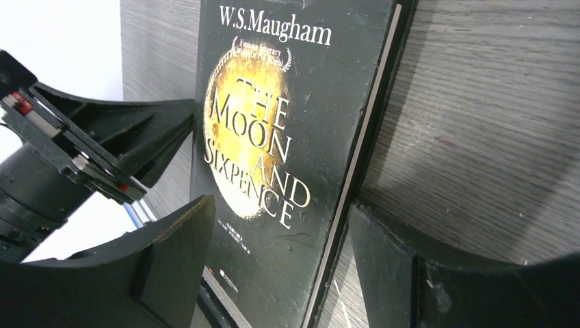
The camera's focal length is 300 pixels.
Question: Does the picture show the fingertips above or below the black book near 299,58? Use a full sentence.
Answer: The fingertips appear below the black book near 299,58 in the picture.

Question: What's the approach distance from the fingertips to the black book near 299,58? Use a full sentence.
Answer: The axial distance from the jaws to the black book near 299,58 is 1.9 inches.

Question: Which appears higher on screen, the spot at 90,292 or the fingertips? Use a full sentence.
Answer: In the 2D image, the fingertips appear higher than the spot at 90,292.

